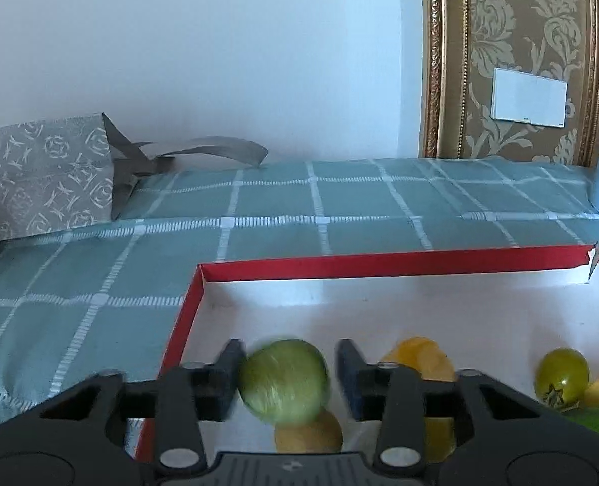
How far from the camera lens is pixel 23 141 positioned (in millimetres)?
316

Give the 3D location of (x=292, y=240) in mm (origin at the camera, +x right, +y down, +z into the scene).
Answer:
(-6, -2, 331)

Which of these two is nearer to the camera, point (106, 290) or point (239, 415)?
point (239, 415)

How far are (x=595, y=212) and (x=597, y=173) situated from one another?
60 millimetres

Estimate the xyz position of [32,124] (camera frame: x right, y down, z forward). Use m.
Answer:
(-0.280, -0.129, 0.310)

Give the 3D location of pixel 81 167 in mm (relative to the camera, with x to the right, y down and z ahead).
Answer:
(-232, -83, 349)

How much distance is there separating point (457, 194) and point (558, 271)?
19.1cm

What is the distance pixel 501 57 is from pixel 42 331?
71.3 centimetres

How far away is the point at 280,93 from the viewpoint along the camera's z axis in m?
0.612

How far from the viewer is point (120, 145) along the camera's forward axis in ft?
1.248

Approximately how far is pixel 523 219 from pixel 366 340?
26.6 cm

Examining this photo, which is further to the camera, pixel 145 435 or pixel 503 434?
pixel 145 435

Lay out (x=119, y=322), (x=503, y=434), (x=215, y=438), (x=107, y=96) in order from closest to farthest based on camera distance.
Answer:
(x=503, y=434) → (x=215, y=438) → (x=119, y=322) → (x=107, y=96)

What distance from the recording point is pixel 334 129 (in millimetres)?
651

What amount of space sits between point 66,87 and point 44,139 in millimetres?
339

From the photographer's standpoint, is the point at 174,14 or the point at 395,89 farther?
the point at 395,89

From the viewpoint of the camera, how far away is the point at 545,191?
42.8cm

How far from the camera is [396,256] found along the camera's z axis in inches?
9.64

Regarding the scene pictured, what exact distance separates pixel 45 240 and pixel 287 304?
29.2 centimetres

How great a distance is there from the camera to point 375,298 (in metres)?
0.251

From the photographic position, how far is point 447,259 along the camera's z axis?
244mm

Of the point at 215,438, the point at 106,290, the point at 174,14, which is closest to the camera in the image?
the point at 215,438

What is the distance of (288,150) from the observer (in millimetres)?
665
